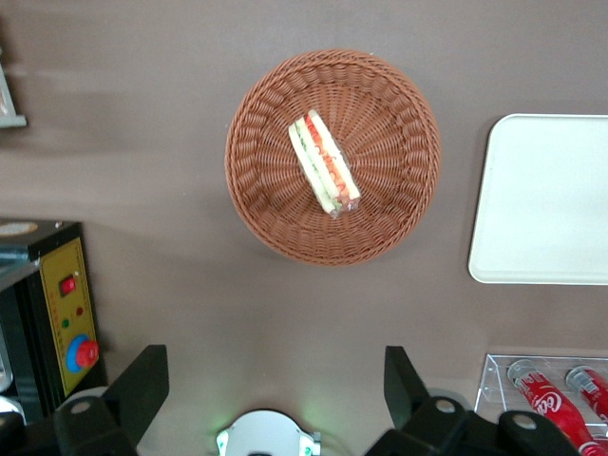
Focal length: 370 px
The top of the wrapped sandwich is 130 mm above the table.
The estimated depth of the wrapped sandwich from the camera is 462 mm.
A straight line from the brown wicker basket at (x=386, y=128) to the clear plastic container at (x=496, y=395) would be 533 mm long.
